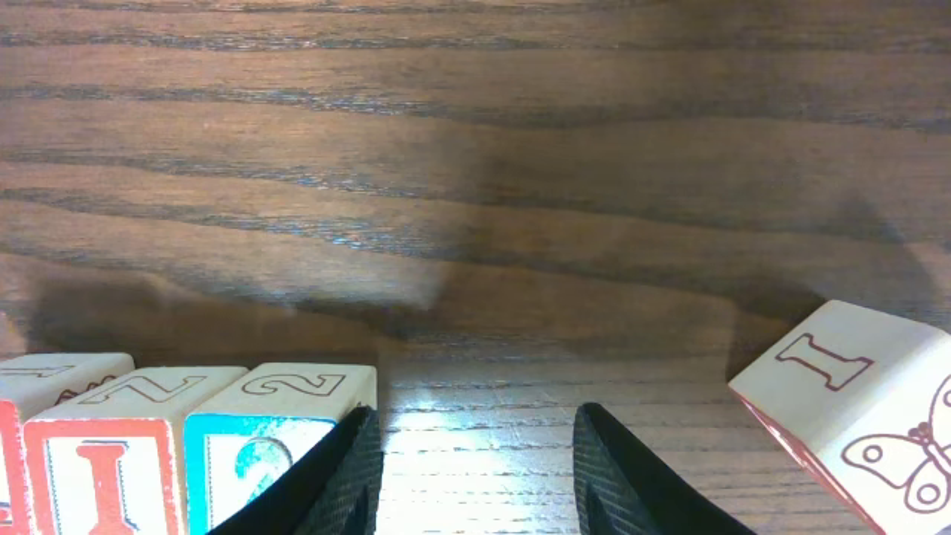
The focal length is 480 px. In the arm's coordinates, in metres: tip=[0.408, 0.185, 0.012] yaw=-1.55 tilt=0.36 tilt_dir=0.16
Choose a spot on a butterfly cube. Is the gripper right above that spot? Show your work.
Butterfly cube: at (861, 401)
Spot straight below the gripper: (475, 403)
Gap right in the image ≈ 0.067 m
Gap up in the image ≈ 0.013 m
Image right, in the arm's axes = (cos(yaw), sin(yaw)) = (cos(-1.55), sin(-1.55)) = (0.021, -1.000)
Image up, in the arm's axes = (-sin(yaw), cos(yaw)) = (1.000, 0.021)
Move = gap right × image right + gap up × image up = 0.067 × (0.021, -1.000) + 0.013 × (1.000, 0.021) = (0.014, -0.067) m
Goal = tip + move = (0.408, 0.185) + (0.014, -0.067) = (0.422, 0.118) m
Distance to move = √(0.014² + (-0.067)²) = 0.068 m
Lined up (within 0.02 m)? 0.068 ≥ 0.02, so no
